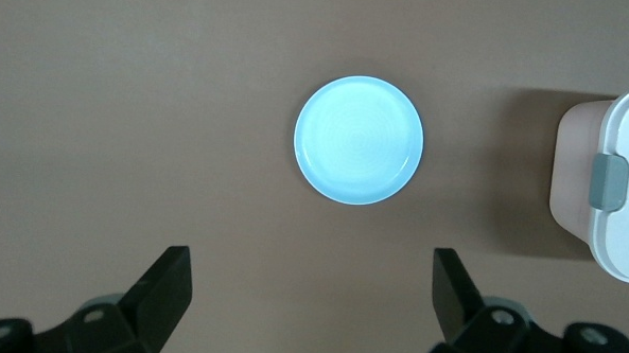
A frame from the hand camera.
Question: How far must you still advance to be level with the white plastic box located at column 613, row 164? Give it in millimeters. Roughly is fine. Use a full sentence.
Answer: The fingertips would draw level with the white plastic box after a forward move of 303 mm.

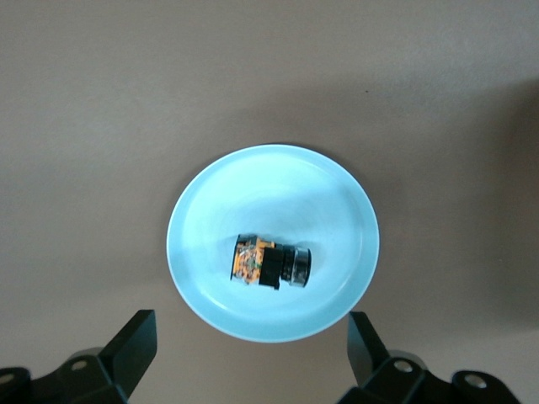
Question: How far must you still advance to be level with the light blue plate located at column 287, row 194? Give it in millimeters. Roughly is fine. Use a full sentence.
Answer: The fingertips would draw level with the light blue plate after a forward move of 131 mm.

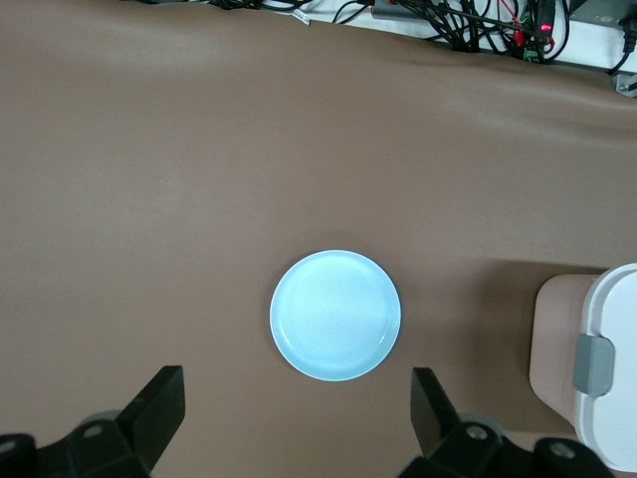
Question: How far must you still advance to be level with the light blue plate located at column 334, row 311? Give it in millimeters. Roughly is fine. Use a full sentence.
Answer: The fingertips would draw level with the light blue plate after a forward move of 392 mm.

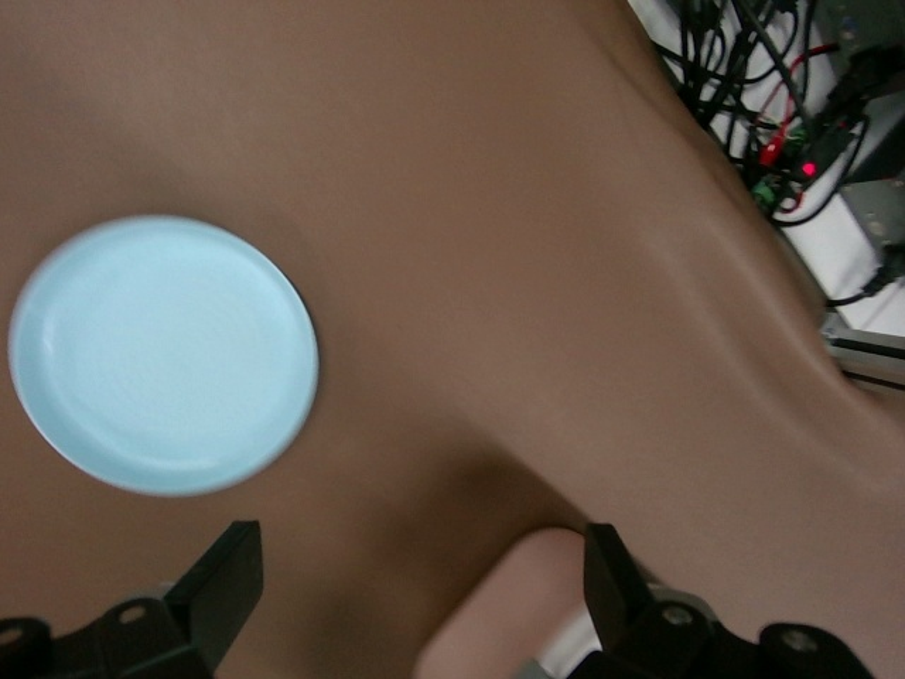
Question: How far must you still advance to be level with the light blue plate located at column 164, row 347? Give it in millimeters. Roughly is fine. Use a full sentence.
Answer: The fingertips would draw level with the light blue plate after a forward move of 214 mm.

